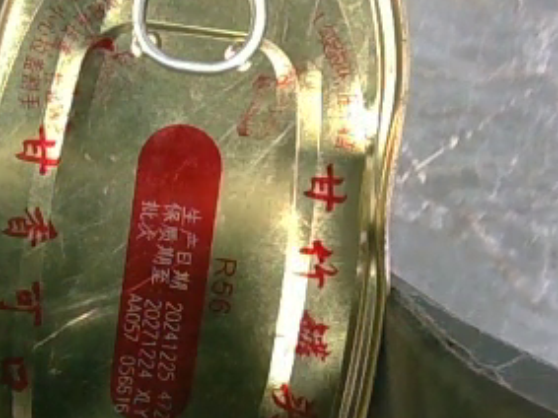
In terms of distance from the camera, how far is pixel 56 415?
11.9 centimetres

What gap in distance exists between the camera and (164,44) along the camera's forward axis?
120mm

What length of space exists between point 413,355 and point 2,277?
0.209 ft

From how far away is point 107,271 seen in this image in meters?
0.121

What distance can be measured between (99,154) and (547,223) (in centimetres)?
27.2

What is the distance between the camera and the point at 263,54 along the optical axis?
0.399ft

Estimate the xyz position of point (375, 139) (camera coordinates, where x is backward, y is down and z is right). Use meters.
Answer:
(-0.124, -0.011, 0.015)

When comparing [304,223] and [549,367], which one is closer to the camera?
[549,367]

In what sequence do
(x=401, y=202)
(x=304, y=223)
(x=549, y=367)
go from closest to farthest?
(x=549, y=367)
(x=304, y=223)
(x=401, y=202)

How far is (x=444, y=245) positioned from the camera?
341 millimetres

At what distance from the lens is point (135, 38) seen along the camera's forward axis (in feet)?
0.390

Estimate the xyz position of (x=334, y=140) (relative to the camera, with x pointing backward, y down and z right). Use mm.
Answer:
(-124, -11, 8)

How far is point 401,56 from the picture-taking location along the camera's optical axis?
125 millimetres

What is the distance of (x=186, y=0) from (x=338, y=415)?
7.0 cm

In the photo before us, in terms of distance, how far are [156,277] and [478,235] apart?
245mm

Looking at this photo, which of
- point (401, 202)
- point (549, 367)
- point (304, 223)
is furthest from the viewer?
point (401, 202)

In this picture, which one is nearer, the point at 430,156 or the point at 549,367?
the point at 549,367

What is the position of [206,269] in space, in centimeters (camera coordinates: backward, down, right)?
(-12.3, 1.0, -1.2)

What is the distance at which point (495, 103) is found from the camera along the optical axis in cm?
34.6

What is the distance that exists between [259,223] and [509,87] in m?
0.252

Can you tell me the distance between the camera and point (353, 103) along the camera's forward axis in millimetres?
124

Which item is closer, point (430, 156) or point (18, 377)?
point (18, 377)

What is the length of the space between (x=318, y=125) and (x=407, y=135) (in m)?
0.220
